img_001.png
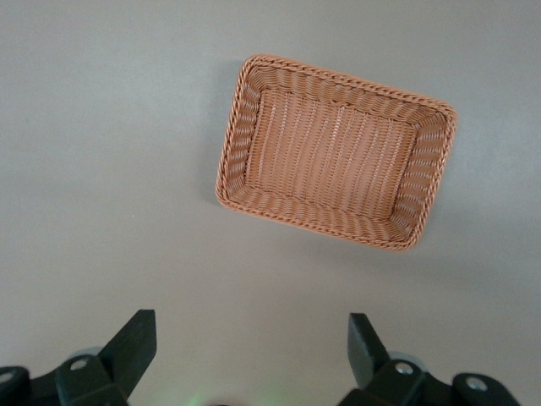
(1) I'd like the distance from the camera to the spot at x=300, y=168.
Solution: It's 579 millimetres away.
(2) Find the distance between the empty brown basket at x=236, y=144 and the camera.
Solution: Looks like 530 millimetres.
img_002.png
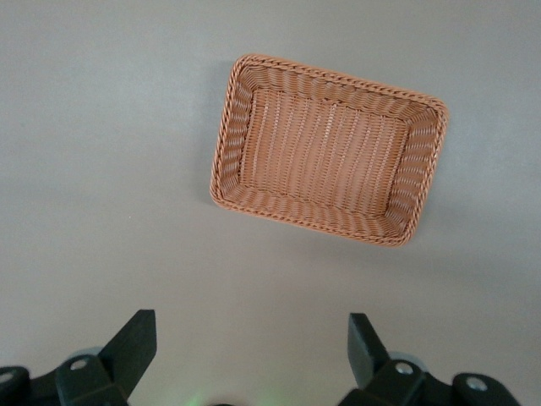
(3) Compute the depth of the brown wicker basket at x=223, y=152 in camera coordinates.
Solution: 526 millimetres from the camera.
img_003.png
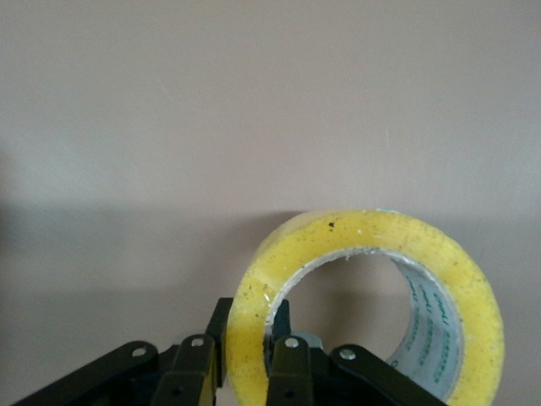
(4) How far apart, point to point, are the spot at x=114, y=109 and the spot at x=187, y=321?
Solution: I'd say 146 millimetres.
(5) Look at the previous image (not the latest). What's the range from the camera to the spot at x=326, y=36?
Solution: I'd estimate 542 millimetres.
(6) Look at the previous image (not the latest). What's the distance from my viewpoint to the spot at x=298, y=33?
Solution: Roughly 542 millimetres from the viewpoint.
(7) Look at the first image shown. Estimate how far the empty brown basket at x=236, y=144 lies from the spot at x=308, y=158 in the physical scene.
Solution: 131 millimetres or so.
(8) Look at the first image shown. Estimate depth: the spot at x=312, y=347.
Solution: 649 millimetres.
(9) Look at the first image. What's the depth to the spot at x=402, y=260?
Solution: The camera is 609 millimetres from the spot at x=402, y=260.
